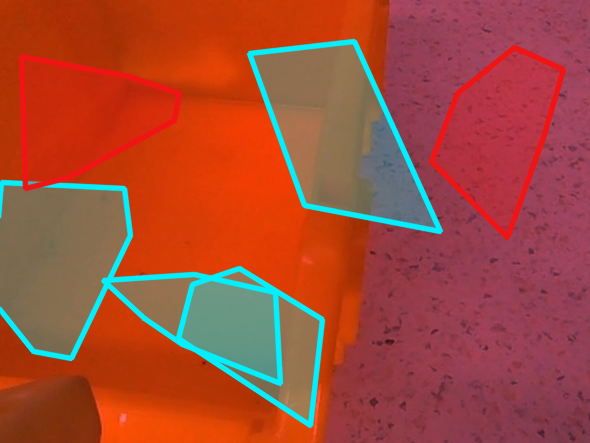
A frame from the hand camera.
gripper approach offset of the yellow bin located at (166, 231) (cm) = 10.9
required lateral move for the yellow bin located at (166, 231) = left
